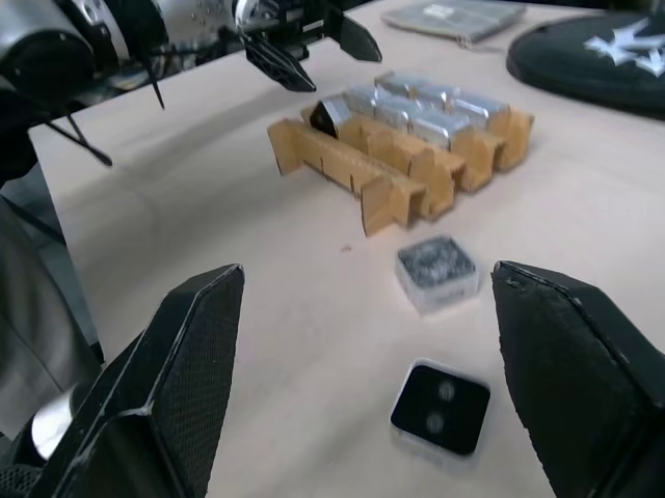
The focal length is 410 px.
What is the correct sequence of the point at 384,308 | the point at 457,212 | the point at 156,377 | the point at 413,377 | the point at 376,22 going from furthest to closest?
the point at 376,22, the point at 457,212, the point at 384,308, the point at 413,377, the point at 156,377

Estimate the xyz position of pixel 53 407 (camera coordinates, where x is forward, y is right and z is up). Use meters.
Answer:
(0.367, -0.250, -0.148)

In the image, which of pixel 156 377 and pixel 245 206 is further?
pixel 245 206

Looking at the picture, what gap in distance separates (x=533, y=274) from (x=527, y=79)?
1.495 ft

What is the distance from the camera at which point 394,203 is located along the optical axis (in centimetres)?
31.0

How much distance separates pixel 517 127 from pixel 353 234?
0.523 ft

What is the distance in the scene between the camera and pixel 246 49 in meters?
0.36

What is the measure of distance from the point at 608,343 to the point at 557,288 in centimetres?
1.5

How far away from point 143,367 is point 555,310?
71mm

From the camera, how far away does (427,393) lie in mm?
197

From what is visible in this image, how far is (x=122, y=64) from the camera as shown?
0.34 m

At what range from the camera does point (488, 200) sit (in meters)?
0.33

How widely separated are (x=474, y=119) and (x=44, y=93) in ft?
1.10

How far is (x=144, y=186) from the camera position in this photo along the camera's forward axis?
43.6cm

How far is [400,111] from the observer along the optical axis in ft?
1.17

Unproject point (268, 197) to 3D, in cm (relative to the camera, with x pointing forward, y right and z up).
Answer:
(38.3, -5.5, 4.5)

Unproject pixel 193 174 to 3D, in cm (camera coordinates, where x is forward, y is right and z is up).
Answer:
(43.7, -14.3, 7.6)

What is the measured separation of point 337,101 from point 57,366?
766 mm

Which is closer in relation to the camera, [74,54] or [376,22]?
[74,54]

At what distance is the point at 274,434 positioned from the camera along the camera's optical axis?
215 mm

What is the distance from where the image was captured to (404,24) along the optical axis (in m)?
0.66

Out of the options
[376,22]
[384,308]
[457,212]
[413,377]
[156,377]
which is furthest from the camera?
[376,22]

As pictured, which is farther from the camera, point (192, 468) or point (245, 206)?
point (245, 206)
